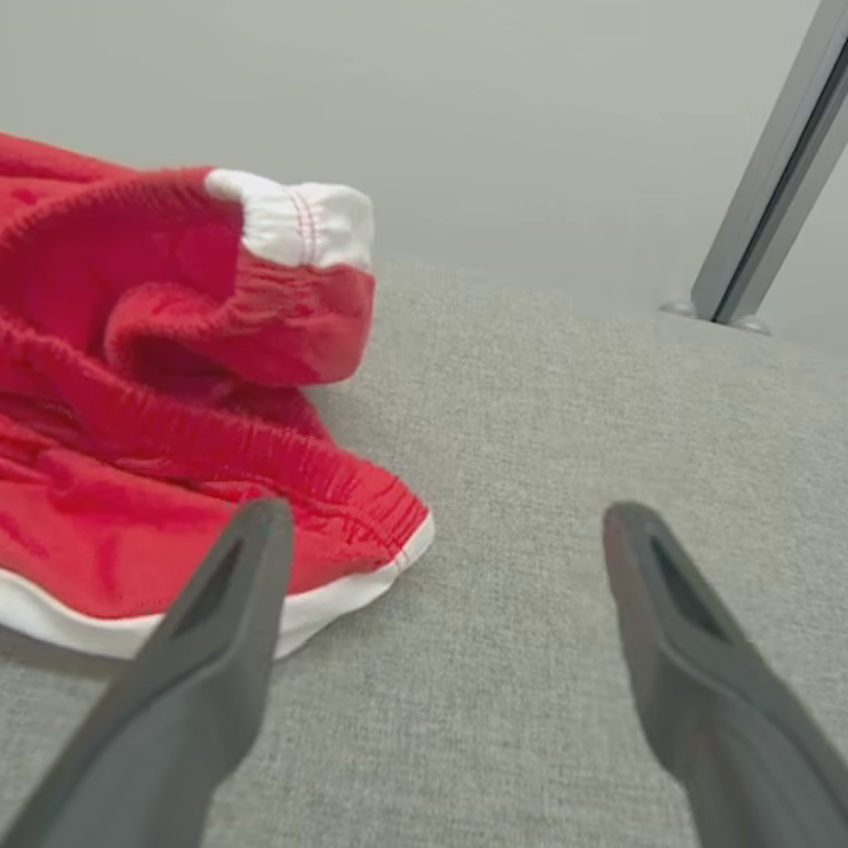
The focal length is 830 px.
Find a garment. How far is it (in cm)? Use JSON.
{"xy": [58, 321], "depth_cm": 19.6}
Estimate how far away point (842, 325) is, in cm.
74.6
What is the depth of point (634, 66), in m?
0.628
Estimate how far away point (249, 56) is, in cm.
64.8
